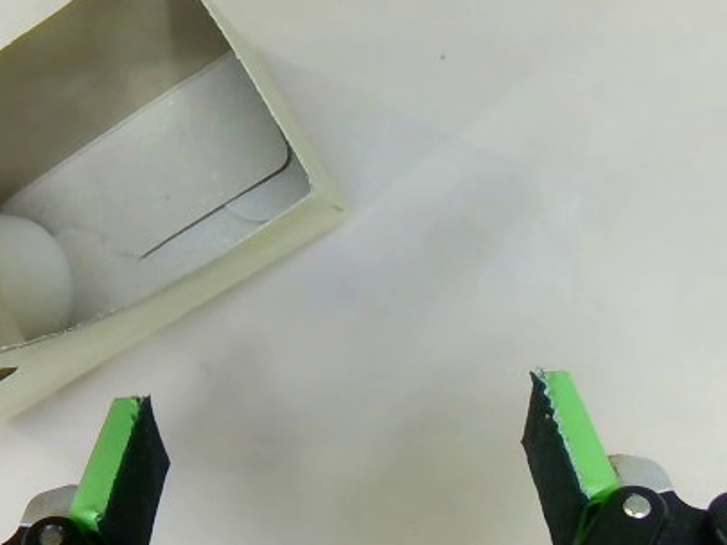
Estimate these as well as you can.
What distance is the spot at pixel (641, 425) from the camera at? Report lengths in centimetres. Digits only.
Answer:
23.3
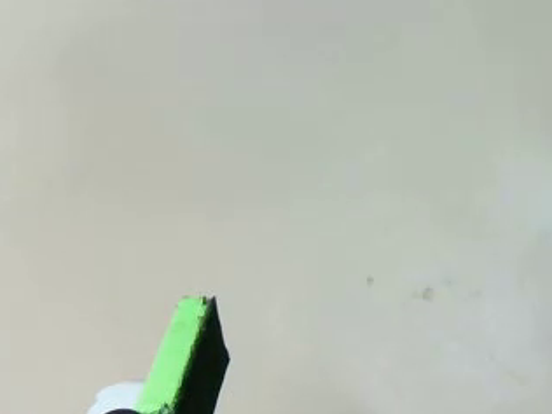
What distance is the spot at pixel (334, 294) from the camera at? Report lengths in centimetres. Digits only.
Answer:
28.3
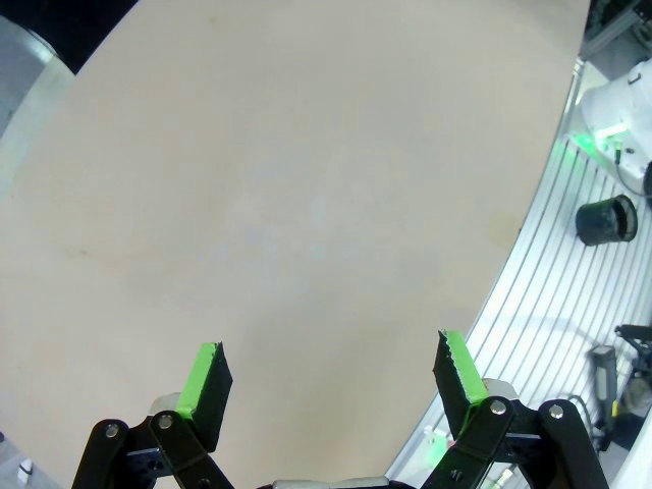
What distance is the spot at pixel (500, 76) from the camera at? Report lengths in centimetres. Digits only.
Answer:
43.7
